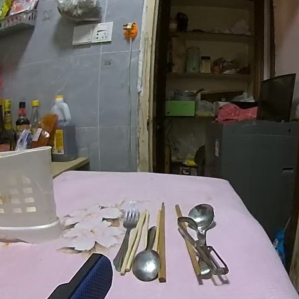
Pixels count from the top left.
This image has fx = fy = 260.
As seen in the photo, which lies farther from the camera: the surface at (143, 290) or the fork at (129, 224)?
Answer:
the fork at (129, 224)
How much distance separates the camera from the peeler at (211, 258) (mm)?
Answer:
254 millimetres
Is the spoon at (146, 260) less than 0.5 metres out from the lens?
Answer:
yes
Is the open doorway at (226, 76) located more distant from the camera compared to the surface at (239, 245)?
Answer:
yes
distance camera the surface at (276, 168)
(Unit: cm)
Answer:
131.5 centimetres
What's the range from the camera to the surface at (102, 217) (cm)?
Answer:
42.8 centimetres
